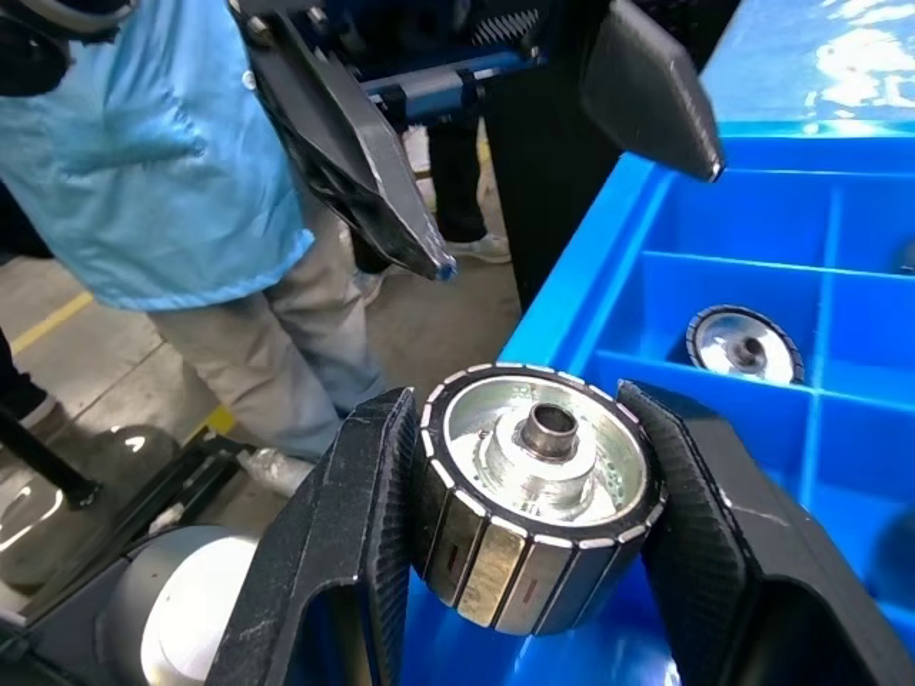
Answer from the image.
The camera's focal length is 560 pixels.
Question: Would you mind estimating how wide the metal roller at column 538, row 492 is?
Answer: 0.032 m

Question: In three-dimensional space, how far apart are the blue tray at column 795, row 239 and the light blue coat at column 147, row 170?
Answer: 0.603 m

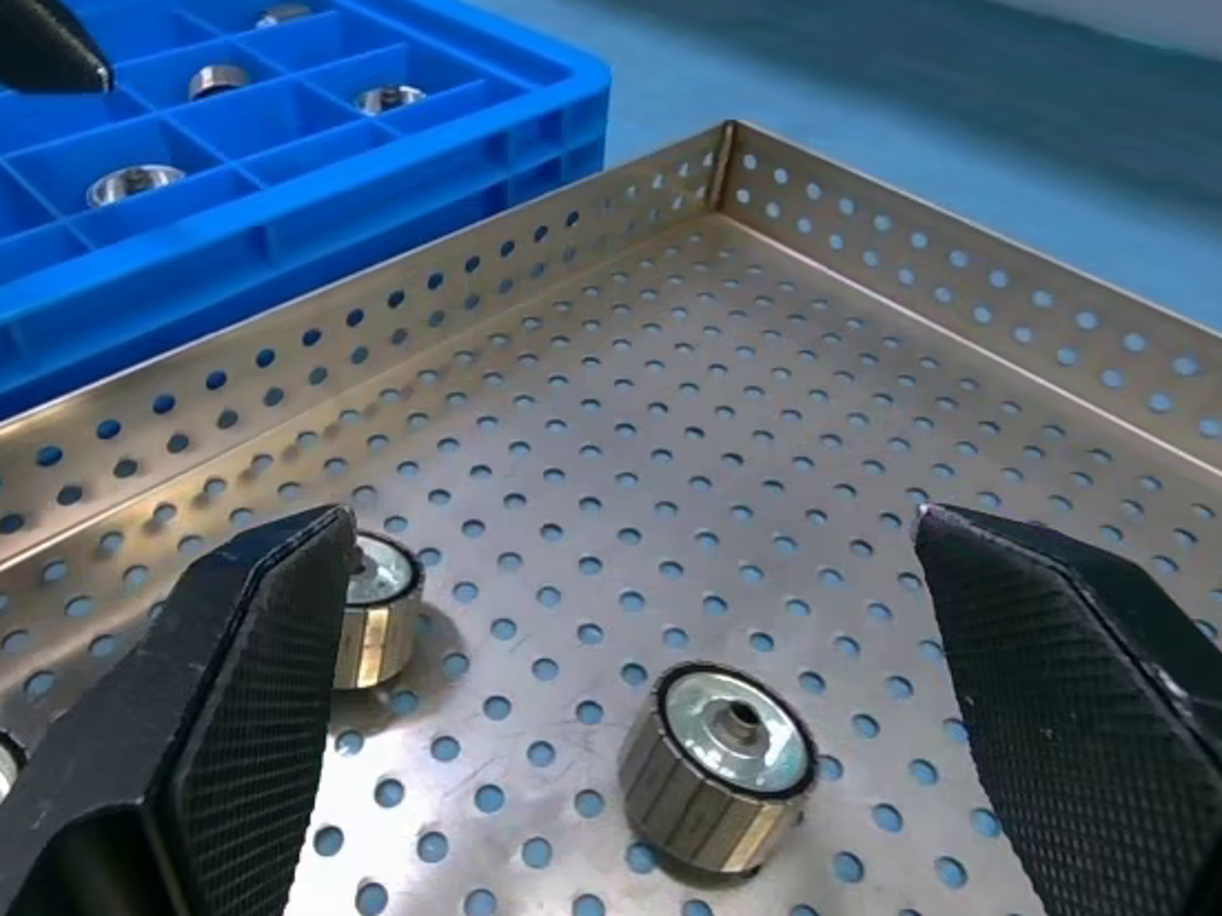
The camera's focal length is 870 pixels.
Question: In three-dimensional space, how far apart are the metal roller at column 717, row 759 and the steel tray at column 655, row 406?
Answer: 0.128 m

